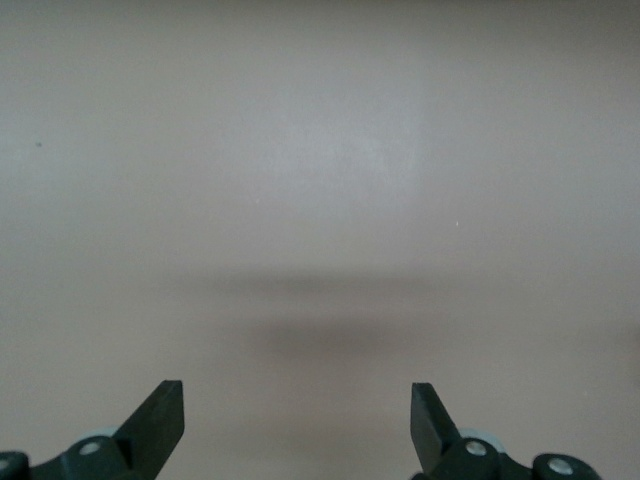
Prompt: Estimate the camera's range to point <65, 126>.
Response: Its depth is about 52.3 cm.

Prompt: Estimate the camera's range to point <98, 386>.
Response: Its depth is about 55.9 cm.

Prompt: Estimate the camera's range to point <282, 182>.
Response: Its depth is about 52.3 cm.

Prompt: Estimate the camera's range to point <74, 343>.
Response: Its depth is about 55.4 cm.

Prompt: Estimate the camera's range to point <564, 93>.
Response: Its depth is about 50.2 cm.

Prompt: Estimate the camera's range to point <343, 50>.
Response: Its depth is about 50.4 cm.

